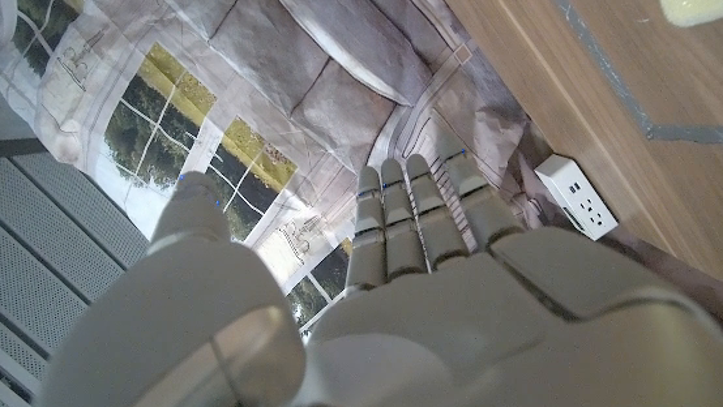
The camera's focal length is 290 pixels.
The camera sees pixel x=325, y=270 at a depth of 26 inches.
The range from the camera to pixel x=399, y=131 is 23 inches.
The estimated depth of pixel x=661, y=180 from the camera is 12 inches.
Of pixel x=51, y=179 and pixel x=39, y=107, the one in front from the camera's view is pixel x=39, y=107.
The straight-line distance between pixel x=39, y=107 and pixel x=399, y=131 is 30 inches.
Pixel x=61, y=180 sits 54 inches from the camera.
Looking through the camera, pixel x=634, y=43 is about 8 inches away.
